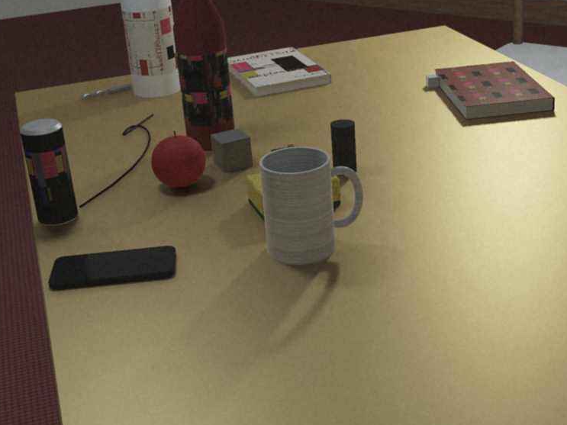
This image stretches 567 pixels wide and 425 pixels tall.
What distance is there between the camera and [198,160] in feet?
4.327

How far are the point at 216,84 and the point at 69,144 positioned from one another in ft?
0.924

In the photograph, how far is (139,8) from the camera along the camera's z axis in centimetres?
166.4

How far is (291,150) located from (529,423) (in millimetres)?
452

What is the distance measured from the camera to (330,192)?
1.106 metres

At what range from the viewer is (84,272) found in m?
1.119

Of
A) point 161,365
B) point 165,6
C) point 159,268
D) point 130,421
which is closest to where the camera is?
point 130,421

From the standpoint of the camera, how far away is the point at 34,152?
1212 millimetres

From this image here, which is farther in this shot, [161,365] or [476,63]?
[476,63]

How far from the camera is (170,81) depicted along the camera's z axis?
5.682 feet

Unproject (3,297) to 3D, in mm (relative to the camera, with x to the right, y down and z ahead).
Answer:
(-757, 231, 2596)

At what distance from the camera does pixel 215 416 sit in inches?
34.02

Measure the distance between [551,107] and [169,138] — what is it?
61.1cm

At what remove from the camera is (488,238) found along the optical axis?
113.7 centimetres

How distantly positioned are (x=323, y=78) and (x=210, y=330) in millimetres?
824

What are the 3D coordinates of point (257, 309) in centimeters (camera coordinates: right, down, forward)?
(-2.8, 10.4, 102.9)

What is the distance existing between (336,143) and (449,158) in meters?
0.171

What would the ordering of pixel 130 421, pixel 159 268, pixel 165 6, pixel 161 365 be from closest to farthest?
pixel 130 421
pixel 161 365
pixel 159 268
pixel 165 6

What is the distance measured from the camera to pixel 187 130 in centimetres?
147.4

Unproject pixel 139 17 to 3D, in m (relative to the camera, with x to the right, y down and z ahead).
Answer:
(-0.251, -0.340, 1.671)

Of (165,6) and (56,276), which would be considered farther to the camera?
(165,6)

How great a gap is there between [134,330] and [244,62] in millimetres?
921
